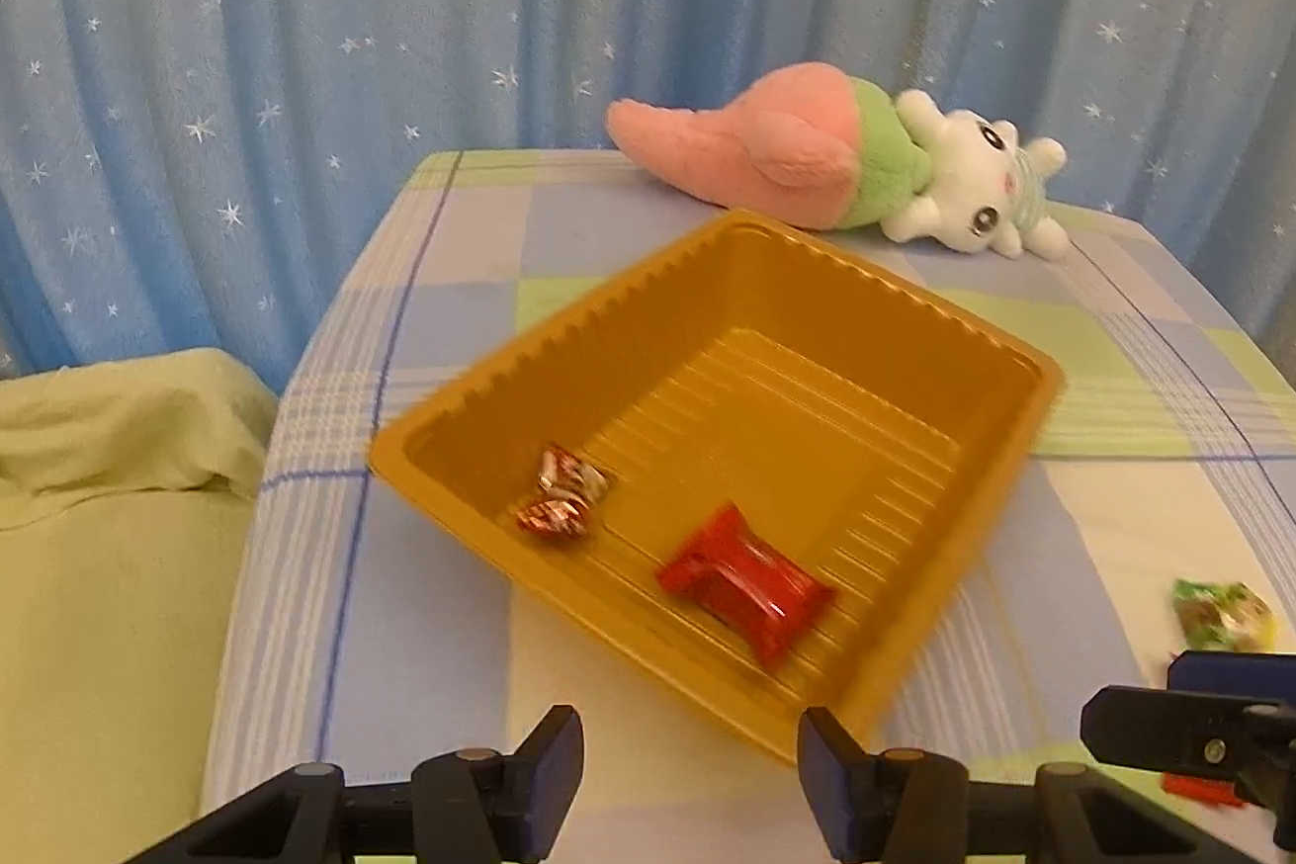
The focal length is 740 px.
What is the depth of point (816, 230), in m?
0.544
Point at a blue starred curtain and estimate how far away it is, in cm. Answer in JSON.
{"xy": [317, 116], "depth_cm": 59.8}
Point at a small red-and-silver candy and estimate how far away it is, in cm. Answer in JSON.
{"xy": [558, 509], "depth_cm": 31.5}
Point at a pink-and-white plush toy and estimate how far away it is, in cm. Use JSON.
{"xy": [841, 165], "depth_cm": 45.6}
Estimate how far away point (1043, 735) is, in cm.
28.5
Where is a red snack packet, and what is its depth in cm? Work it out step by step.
Position in the image: (747, 585)
Endpoints: (689, 539), (803, 634)
Size in the image = sqrt((803 - 689)^2 + (634 - 539)^2) = 148 px
Actual size: about 6.0 cm
Depth = focal length * actual size / size in the image = 740 * 6.0 / 148 = 30.0 cm
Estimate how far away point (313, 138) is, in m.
0.618
